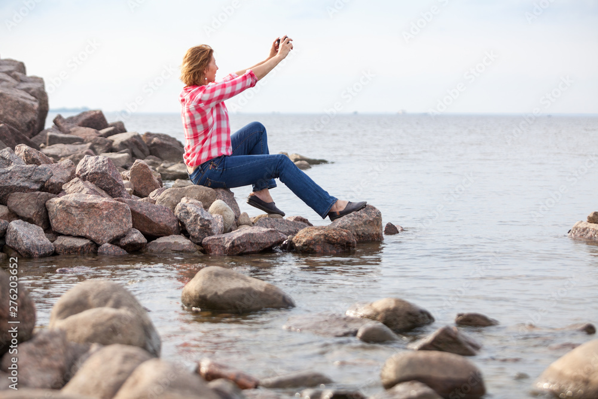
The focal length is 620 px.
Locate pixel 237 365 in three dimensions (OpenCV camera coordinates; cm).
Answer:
(-36, 98, 365)

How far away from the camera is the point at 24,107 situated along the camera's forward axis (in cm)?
1656

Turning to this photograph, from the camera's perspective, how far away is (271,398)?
323cm

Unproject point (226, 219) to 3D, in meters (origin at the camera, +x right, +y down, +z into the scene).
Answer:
(-0.89, 0.24, 7.63)

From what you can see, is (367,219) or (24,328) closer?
(24,328)

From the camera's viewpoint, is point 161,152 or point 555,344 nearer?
point 555,344

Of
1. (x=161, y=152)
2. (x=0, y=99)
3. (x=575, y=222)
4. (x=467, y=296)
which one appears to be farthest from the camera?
(x=161, y=152)

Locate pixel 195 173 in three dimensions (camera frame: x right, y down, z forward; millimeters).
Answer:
(-1234, -315, 7438)

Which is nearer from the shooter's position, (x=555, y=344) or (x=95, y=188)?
(x=555, y=344)

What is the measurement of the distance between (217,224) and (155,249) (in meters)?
0.77

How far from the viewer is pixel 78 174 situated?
7.88 m

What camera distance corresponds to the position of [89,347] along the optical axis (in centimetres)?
337

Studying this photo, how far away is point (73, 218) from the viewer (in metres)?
6.93

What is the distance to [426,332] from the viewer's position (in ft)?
14.1

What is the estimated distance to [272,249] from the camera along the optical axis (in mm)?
7316

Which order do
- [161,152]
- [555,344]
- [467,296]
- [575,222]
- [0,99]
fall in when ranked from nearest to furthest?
[555,344] < [467,296] < [575,222] < [0,99] < [161,152]

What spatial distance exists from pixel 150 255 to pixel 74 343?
365 cm

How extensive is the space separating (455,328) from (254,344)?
1292 millimetres

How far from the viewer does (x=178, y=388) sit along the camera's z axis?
269 cm

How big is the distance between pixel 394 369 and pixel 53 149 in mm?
14760

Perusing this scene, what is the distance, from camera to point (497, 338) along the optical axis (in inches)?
163

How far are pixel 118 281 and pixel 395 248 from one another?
132 inches

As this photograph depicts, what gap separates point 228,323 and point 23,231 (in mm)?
3351
